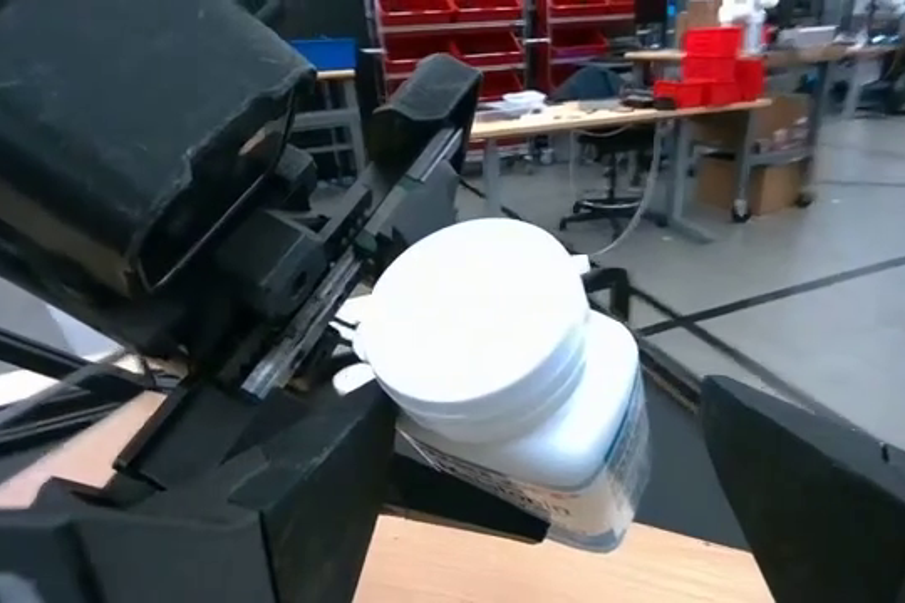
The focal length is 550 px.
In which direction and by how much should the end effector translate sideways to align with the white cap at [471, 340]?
1.4 cm to the left.
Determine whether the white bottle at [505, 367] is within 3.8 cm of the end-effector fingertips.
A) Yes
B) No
A) Yes
